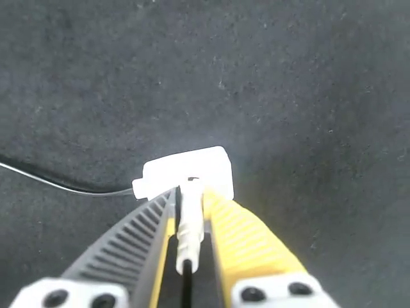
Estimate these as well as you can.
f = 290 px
The real-world distance between the white outlet socket at (191, 170) and the two-prong plug at (190, 225) is approximately 2 in.
Measured in 3D, the distance from the point at (147, 101) to the point at (141, 44) is 1 in.
Weighing the two-prong plug at (190, 225) against the point at (388, 67) for camera distance, the nearer is the two-prong plug at (190, 225).
Along the camera's viewing axis, the point at (147, 101) is 6 in out.
